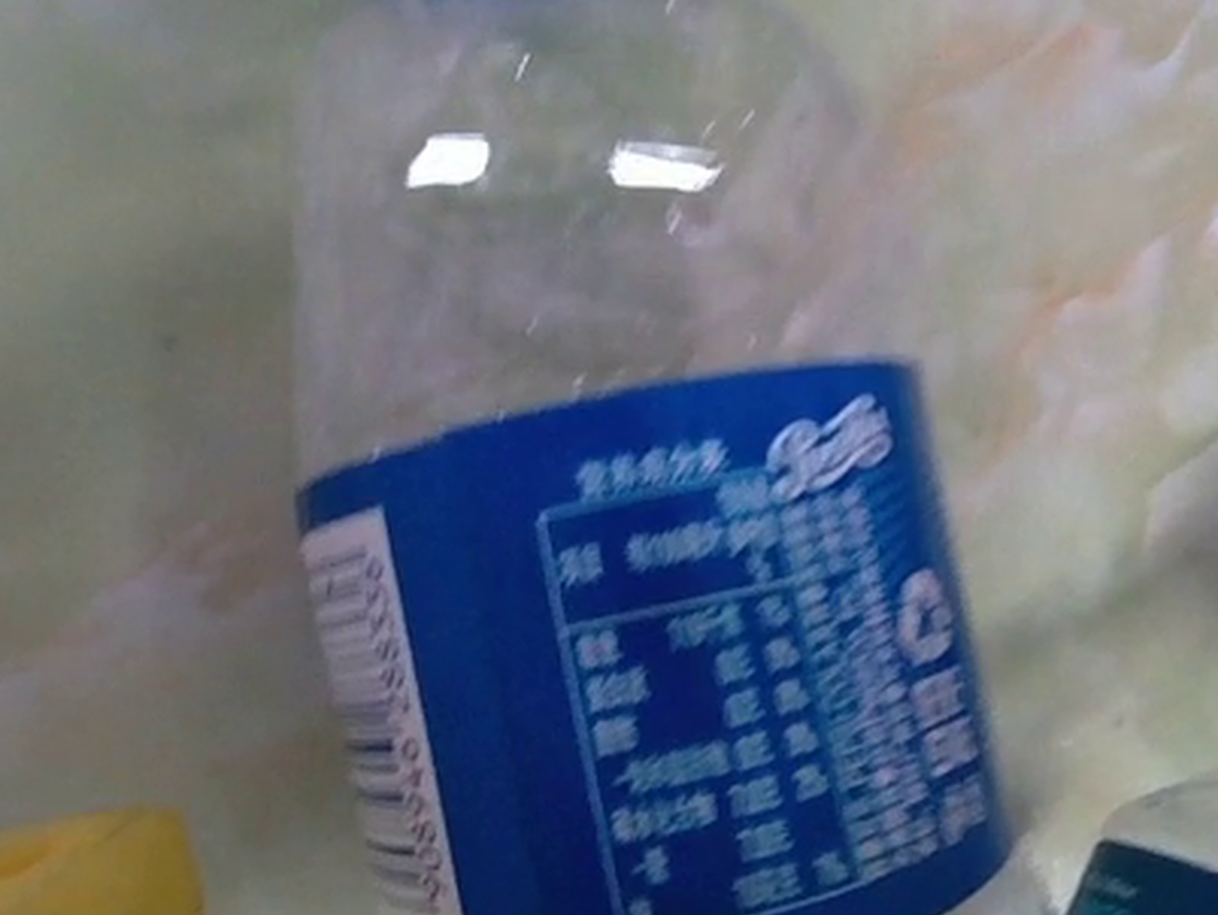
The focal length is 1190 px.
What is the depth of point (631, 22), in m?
0.097
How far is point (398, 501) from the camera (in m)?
0.086
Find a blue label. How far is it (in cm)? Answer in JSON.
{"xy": [646, 634], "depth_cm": 8.2}
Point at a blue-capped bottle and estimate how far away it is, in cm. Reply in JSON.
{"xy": [707, 901], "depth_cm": 8.0}
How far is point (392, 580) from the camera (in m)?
0.086
